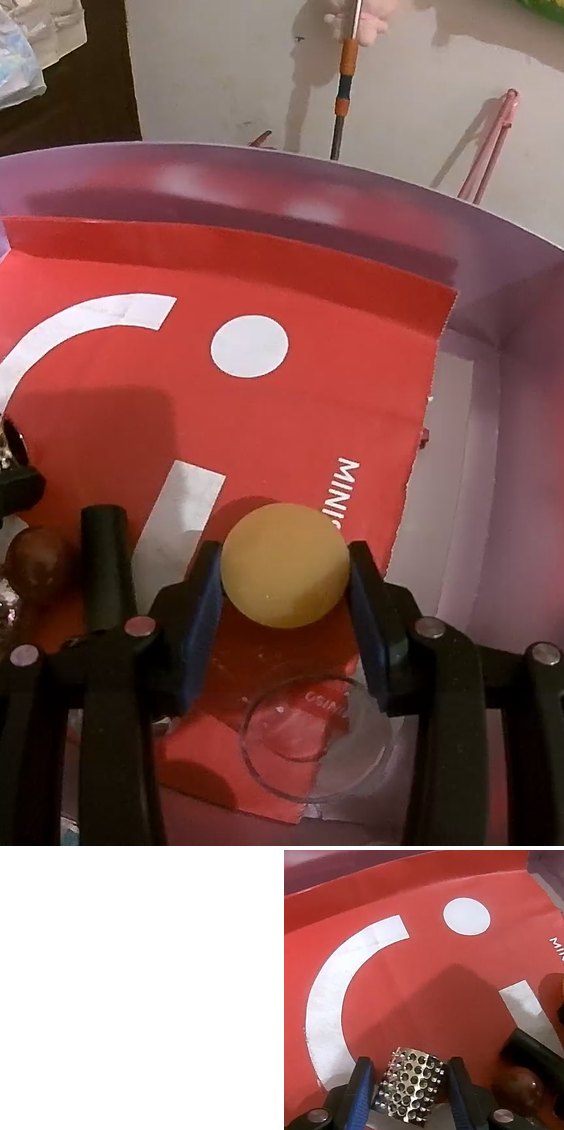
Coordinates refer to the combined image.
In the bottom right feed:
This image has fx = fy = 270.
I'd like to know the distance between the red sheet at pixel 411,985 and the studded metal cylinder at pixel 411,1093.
About 6.4cm apart.
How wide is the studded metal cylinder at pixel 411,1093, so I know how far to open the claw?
Somewhere near 2.5cm.
